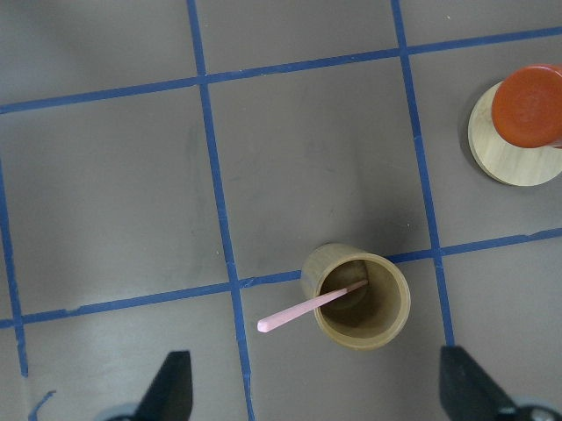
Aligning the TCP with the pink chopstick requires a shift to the left.
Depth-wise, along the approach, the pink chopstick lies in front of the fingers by four inches.
